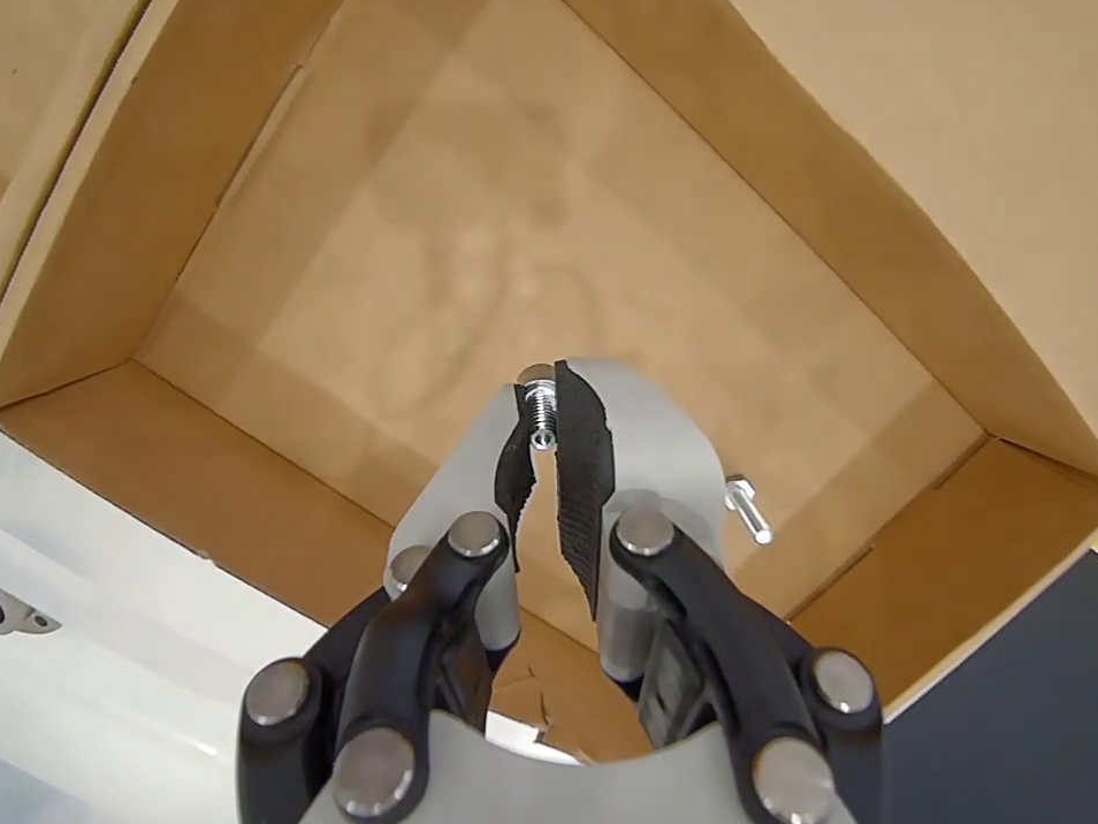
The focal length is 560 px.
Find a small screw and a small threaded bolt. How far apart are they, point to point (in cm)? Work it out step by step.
Small screw: pixel (742, 509), depth ≈ 23.9 cm
Small threaded bolt: pixel (539, 407), depth ≈ 12.8 cm
Gap in the image plane ≈ 9.0 cm
Depth gap = 23.9 − 12.8 = 11.1 cm
Straight-line distance = √(gap in the image plane² + depth gap²) = √(9.0² + 11.1²) = 14.3 cm
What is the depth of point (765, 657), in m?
0.070
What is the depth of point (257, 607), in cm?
25.4
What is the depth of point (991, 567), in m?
0.207
